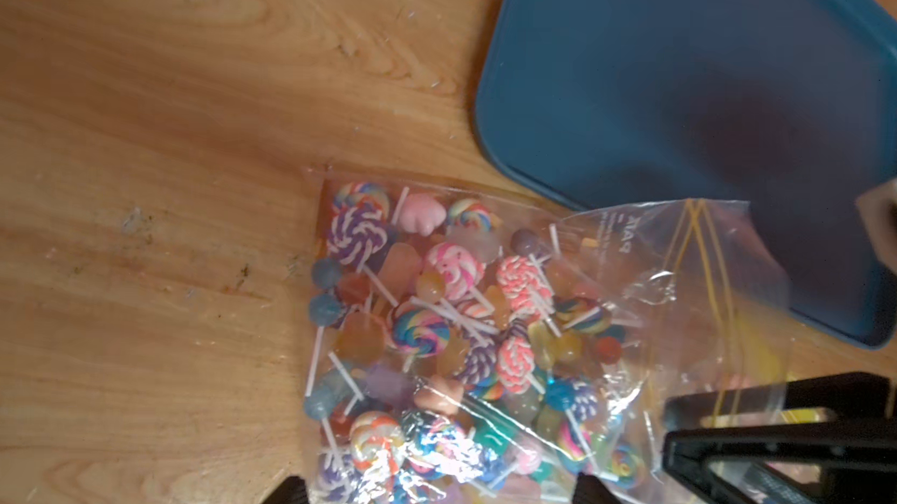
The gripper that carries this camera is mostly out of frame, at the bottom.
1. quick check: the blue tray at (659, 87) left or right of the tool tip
right
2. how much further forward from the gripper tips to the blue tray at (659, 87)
21.2 centimeters
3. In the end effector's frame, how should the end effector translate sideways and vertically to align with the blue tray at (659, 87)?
14.9 centimeters right, 9.1 centimeters up
